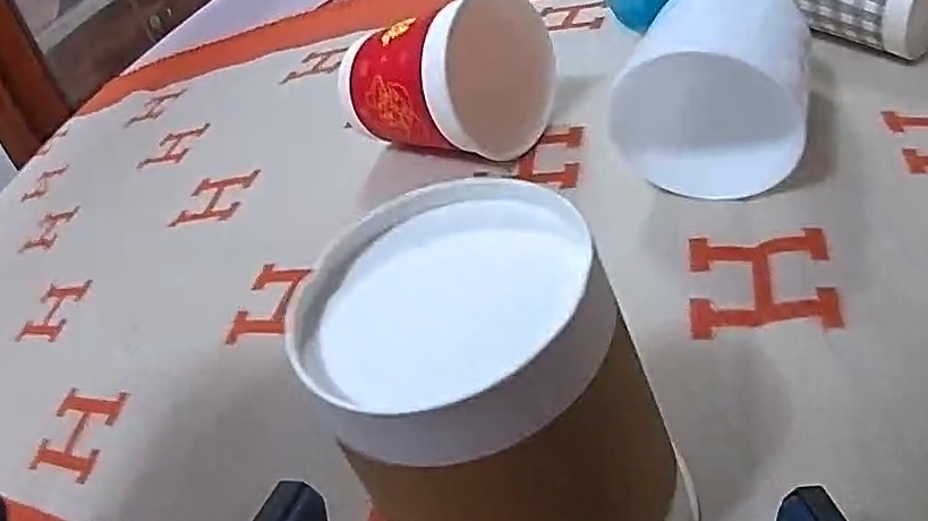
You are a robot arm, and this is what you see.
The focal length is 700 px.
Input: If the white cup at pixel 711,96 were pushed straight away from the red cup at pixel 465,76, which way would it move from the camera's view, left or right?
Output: right
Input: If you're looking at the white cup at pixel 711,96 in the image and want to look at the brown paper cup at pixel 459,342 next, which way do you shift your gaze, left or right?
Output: left
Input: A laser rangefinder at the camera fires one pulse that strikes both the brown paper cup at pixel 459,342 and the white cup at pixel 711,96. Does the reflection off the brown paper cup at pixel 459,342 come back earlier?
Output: yes
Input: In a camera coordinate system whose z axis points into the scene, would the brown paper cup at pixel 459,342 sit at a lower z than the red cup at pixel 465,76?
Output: yes
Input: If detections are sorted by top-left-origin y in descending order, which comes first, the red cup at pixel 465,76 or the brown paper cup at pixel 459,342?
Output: the brown paper cup
